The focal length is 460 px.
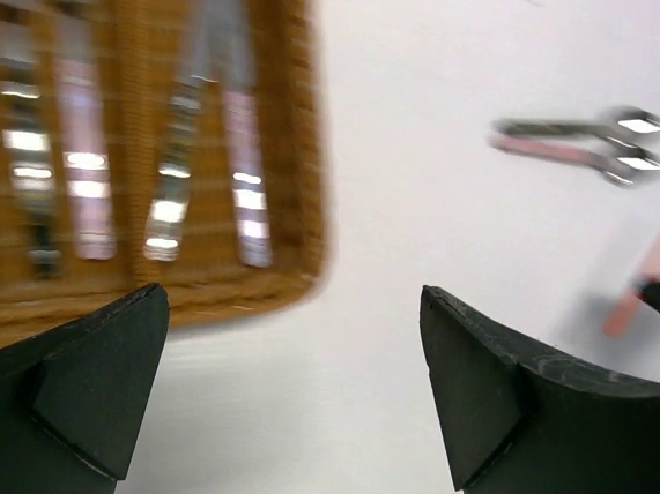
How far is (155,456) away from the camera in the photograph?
275 millimetres

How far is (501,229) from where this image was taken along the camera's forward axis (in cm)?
41.7

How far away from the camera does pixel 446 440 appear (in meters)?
0.123

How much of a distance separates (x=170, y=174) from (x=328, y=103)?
13.9cm

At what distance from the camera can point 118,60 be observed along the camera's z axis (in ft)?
0.898

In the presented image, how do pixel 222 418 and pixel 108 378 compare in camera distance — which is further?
pixel 222 418

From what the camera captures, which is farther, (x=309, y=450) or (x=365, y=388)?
(x=365, y=388)

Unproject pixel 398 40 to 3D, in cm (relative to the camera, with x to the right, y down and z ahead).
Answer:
(5.7, -17.3, 38.1)

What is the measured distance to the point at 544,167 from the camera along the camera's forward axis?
44.9cm

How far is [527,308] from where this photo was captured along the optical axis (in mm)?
425

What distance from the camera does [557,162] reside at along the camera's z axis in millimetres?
458

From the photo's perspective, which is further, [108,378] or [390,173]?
[390,173]

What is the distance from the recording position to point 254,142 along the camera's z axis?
0.302 m

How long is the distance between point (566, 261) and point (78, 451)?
463mm

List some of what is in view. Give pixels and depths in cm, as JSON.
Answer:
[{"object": "chopstick", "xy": [651, 269], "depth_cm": 51.5}, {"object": "spoons", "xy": [572, 129], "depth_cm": 46.4}]

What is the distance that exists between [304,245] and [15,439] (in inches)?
8.12

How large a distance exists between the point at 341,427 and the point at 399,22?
33.0 cm

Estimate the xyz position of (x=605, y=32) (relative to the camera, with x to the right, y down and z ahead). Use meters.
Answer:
(0.304, -0.237, 0.510)
